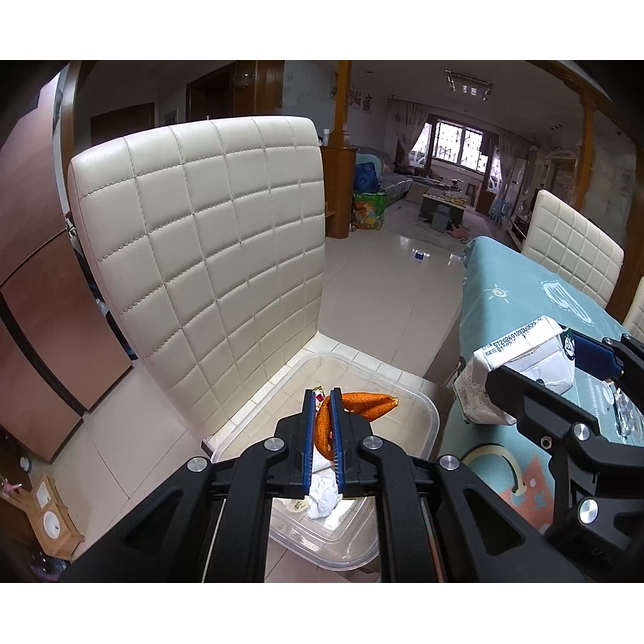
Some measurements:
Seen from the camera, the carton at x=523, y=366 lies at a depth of 78 mm.
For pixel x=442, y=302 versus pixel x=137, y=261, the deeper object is pixel x=442, y=302.
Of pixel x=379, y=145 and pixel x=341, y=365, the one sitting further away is pixel x=379, y=145.
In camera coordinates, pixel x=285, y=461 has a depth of 74 mm.
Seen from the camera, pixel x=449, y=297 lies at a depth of 1604 mm.
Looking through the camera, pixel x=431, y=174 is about 4309 mm away.
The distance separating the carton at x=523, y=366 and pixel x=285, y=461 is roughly 102 mm.
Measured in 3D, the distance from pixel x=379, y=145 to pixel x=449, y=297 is 4379 mm.
